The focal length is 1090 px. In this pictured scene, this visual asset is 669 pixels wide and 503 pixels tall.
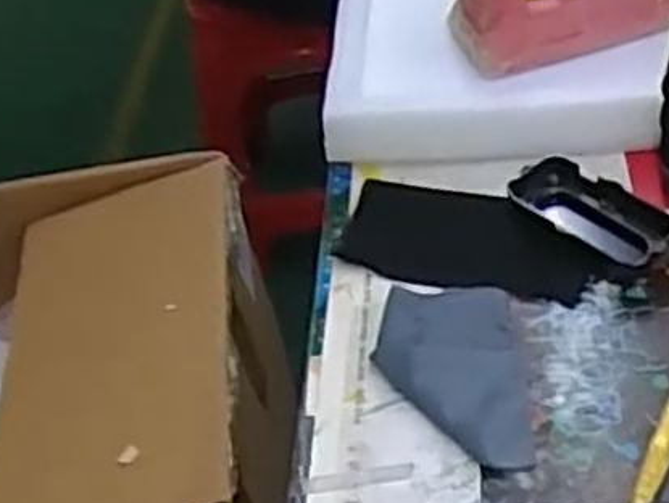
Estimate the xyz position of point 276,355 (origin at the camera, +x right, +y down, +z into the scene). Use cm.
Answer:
(-5.0, 8.9, 93.6)

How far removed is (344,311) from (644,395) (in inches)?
7.82

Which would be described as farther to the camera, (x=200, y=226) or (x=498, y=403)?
(x=200, y=226)

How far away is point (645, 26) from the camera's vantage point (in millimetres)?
829

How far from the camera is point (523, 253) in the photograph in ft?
2.31

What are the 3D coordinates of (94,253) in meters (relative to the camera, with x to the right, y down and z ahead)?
(-0.200, 0.002, 0.917)

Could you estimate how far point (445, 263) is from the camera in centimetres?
71.3

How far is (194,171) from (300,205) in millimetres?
878

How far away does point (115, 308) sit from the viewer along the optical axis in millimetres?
874

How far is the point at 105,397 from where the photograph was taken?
33.62 inches

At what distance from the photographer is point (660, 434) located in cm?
58.4

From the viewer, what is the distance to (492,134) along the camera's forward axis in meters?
0.77

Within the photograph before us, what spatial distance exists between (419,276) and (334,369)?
0.294ft

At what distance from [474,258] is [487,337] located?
70 mm

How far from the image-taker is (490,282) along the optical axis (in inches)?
27.26

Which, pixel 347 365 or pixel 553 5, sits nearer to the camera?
pixel 347 365

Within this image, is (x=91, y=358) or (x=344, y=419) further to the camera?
(x=91, y=358)

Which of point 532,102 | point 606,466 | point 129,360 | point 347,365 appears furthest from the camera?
point 129,360

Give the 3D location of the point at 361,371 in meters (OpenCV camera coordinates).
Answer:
(0.017, 0.073, 0.666)

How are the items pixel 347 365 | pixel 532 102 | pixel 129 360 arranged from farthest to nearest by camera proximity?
pixel 129 360
pixel 532 102
pixel 347 365

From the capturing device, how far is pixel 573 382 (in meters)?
0.63

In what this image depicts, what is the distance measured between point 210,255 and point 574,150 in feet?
0.95

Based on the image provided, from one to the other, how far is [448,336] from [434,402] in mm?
50
